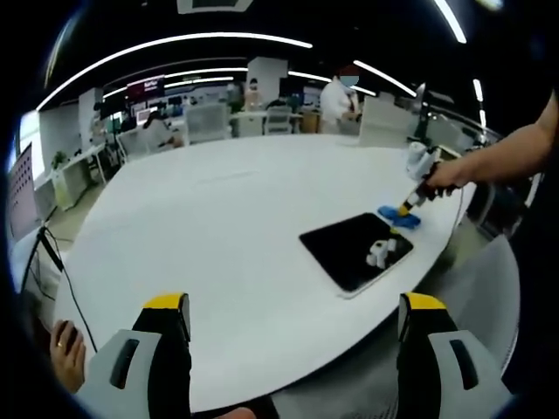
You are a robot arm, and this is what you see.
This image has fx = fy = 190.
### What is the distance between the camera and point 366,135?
Approx. 112.3cm.

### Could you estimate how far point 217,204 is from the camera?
Approx. 46.3cm.

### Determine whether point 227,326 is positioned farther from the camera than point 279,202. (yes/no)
No.

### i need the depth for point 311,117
Approx. 366.1cm.

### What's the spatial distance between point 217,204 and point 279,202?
Approx. 16.3cm.

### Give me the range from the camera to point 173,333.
Approx. 6.0cm.

